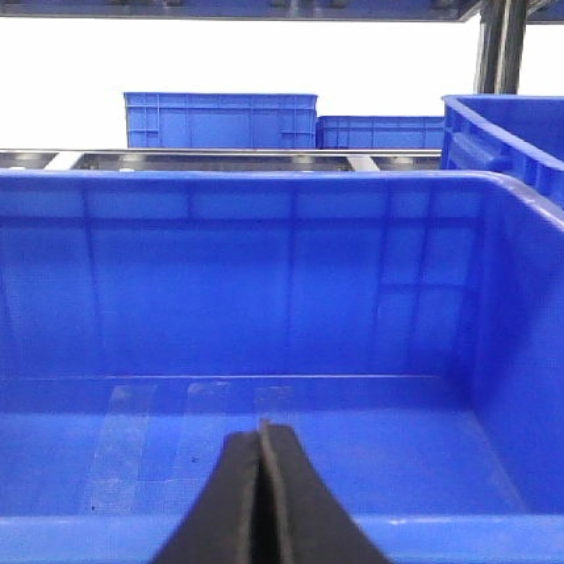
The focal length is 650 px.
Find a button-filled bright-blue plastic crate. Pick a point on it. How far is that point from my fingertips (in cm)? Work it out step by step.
Where the fingertips would meet: at (265, 478), depth ≈ 11.7 cm
Button-filled bright-blue plastic crate: at (163, 118), depth ≈ 141.3 cm
Ahead = object depth - fingertip depth = 141.3 - 11.7 = 129.6 cm
Right of the fingertips ≈ -18.8 cm
Down from the fingertips ≈ -42.7 cm
Distance = √(ahead² + right² + down²) = √(129.6² + (-18.8)² + (-42.7)²) = 137.7 cm
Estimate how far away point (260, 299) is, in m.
0.463
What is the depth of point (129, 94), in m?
1.393
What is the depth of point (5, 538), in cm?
15.9
